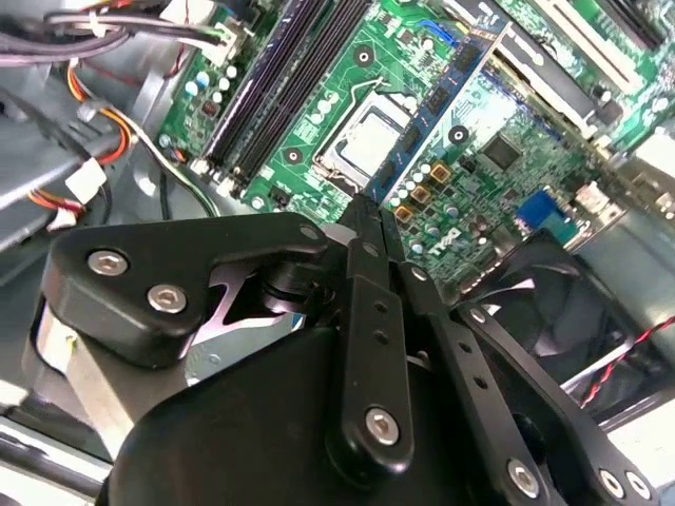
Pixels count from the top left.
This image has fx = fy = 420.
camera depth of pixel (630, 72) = 0.224 meters
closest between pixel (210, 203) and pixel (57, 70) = Pixel (57, 70)
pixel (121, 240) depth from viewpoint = 0.081 meters
